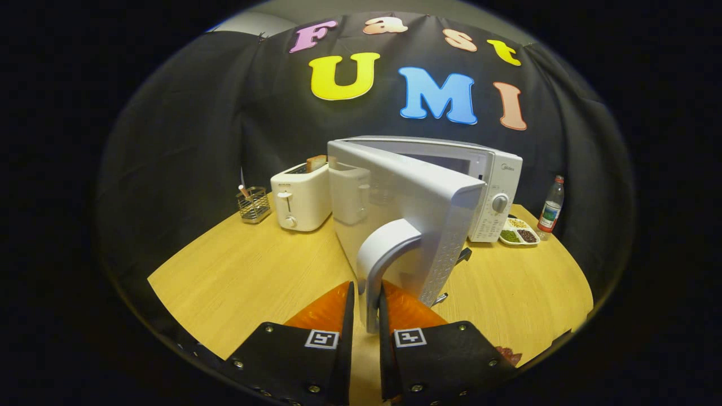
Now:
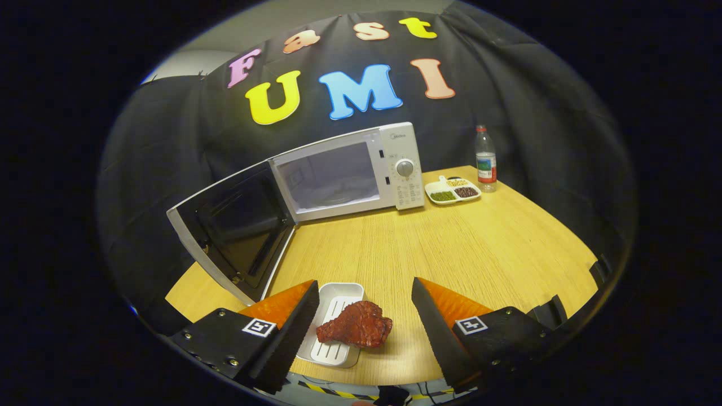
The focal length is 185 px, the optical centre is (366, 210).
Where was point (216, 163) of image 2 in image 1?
[251, 126]
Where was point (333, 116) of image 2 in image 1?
[403, 113]
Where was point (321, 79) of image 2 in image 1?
[402, 70]
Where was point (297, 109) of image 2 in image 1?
[367, 93]
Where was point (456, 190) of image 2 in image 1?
[518, 232]
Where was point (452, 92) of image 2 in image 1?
[524, 126]
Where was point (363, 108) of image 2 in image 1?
[437, 115]
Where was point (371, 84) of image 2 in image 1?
[452, 92]
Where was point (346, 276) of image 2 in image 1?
hidden
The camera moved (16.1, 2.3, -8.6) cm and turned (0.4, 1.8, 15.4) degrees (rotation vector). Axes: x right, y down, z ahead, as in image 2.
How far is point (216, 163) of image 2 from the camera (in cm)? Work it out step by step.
In image 1: (251, 126)
Lens distortion: too large to triangulate
Depth by eye ≈ 77.9 cm
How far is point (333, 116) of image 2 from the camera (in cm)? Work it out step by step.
In image 1: (403, 113)
Lens distortion: too large to triangulate
Depth by eye ≈ 73.0 cm
